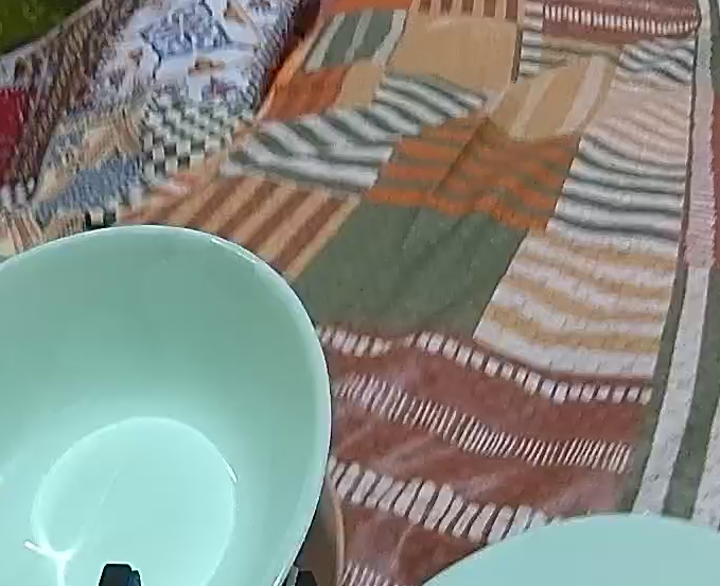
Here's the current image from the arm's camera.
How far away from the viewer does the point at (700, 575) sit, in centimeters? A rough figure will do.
Its depth is about 18cm.
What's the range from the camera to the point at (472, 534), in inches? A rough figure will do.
It's roughly 9in from the lens.
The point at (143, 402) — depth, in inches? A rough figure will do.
Close to 7in.
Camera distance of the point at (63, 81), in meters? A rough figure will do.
It's about 0.75m away.
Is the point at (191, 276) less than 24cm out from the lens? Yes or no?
yes
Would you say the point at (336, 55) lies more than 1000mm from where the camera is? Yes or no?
no
